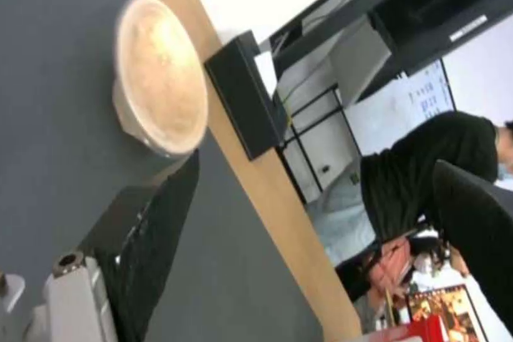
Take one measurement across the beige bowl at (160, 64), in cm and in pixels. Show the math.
Real size ≈ 20.0 cm
Edge pixels: (160, 1), (160, 154)
Size in pixels = 154 − 1 = 153 px
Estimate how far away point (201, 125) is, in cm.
44.7
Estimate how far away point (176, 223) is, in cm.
11.1
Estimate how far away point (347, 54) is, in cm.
202.3
